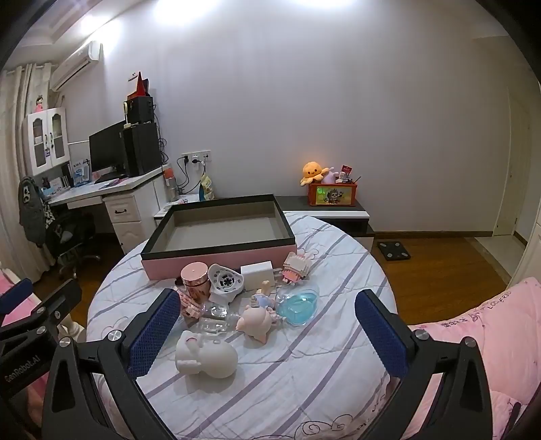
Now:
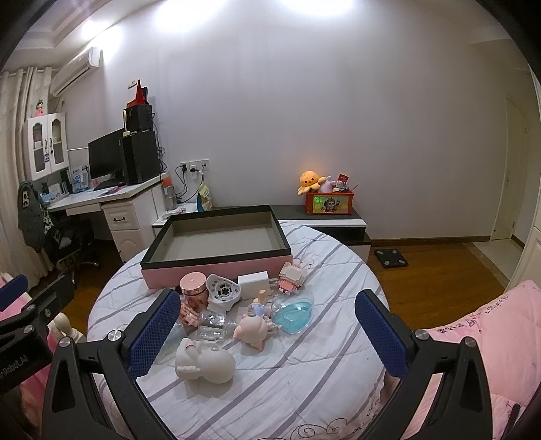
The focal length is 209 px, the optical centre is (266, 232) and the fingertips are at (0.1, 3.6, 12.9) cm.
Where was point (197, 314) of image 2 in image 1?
[199, 305]
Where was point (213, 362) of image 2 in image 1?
[214, 356]
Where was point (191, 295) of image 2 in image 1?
[193, 286]
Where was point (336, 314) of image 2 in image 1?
[341, 306]
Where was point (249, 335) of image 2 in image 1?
[252, 328]
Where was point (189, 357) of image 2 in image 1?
[189, 351]
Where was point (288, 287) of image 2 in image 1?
[292, 277]
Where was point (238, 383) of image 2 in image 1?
[240, 378]
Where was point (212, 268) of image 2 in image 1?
[214, 258]
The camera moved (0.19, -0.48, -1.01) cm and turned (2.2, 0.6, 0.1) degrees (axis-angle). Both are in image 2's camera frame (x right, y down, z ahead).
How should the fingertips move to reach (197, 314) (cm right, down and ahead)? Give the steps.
Same point in image 1: (199, 305)
Lens distortion: small
Corrected for the turn = (199, 305) rotated by (-2.2, -0.6, -0.1) degrees = (196, 315)
Parallax in x = 196 − 197 = -1 px, too small to triangulate
Depth by eye ≈ 28.4 cm
Right of the camera ≈ -10.2 cm
Down from the camera ≈ 12.2 cm
From the fingertips = (right, down, depth) − fingertips = (-10.2, 12.2, 28.4) − (0.1, 3.6, 12.9) = (-10.3, 8.6, 15.5) cm
Between the fingers? no
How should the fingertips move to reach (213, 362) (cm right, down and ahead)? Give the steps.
Same point in image 1: (214, 356)
Lens distortion: too large to triangulate
Depth by eye ≈ 18.9 cm
Right of the camera ≈ -5.8 cm
Down from the camera ≈ 14.0 cm
From the fingertips = (right, down, depth) − fingertips = (-5.8, 14.0, 18.9) − (0.1, 3.6, 12.9) = (-5.9, 10.4, 6.0) cm
Between the fingers? no
